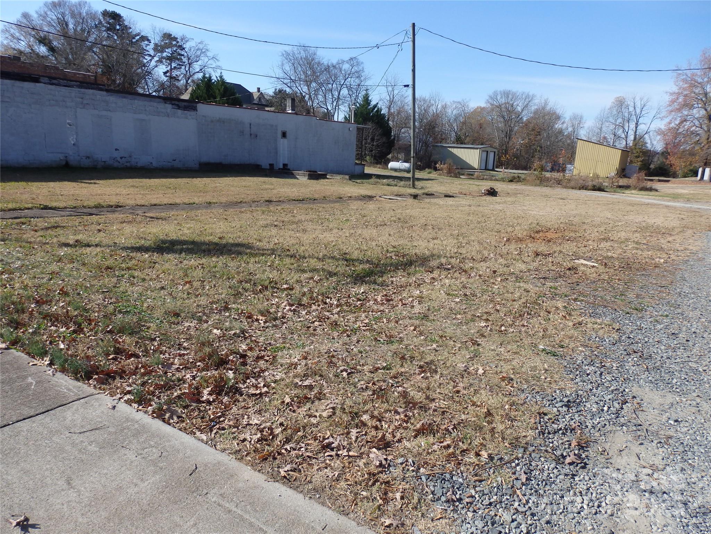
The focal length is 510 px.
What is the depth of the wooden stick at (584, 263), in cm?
804.6
